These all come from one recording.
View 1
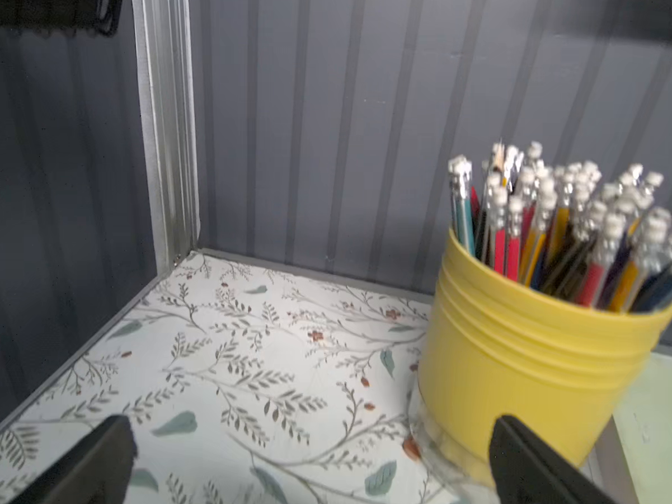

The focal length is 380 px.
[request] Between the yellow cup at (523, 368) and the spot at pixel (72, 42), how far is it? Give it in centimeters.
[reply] about 40.1 centimetres
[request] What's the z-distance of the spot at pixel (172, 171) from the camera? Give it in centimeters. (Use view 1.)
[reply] about 45.5 centimetres
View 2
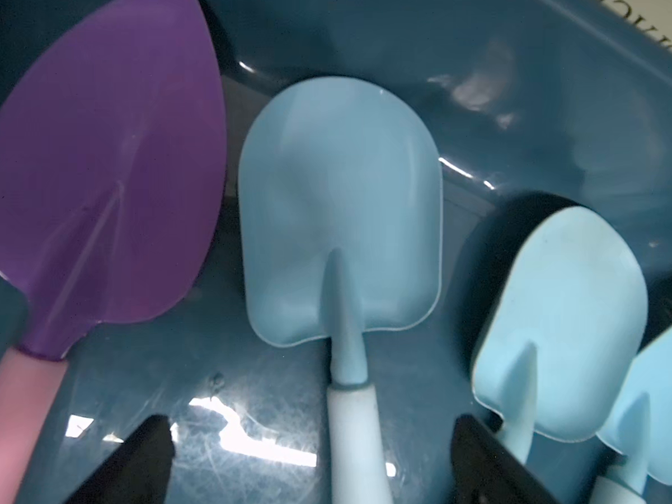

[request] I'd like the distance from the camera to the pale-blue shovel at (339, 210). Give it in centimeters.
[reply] about 12.9 centimetres
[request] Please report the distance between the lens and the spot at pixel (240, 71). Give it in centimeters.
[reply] about 12.4 centimetres
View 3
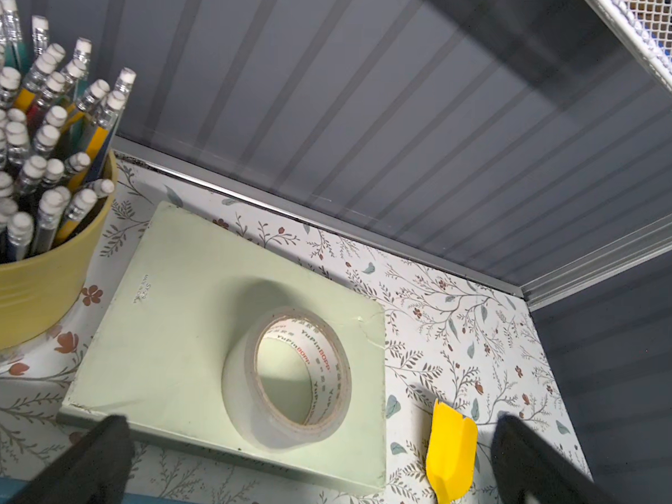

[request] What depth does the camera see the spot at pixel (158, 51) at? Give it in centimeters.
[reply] about 33.7 centimetres
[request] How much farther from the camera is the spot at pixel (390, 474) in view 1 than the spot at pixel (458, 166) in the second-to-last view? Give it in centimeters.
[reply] 12.3 centimetres
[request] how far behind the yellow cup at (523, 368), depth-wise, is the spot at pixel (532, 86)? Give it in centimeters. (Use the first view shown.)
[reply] about 17.0 centimetres
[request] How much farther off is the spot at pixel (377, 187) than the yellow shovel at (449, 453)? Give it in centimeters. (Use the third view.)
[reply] about 7.9 centimetres
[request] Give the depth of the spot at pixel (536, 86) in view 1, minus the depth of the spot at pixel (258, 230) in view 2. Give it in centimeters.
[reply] 24.7 centimetres
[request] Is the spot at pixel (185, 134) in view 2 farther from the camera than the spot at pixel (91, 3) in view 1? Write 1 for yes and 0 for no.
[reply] 0
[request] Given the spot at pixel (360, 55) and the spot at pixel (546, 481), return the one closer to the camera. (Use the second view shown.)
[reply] the spot at pixel (360, 55)
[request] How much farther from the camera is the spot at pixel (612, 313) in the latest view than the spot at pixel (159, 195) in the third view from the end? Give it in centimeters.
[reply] 23.9 centimetres
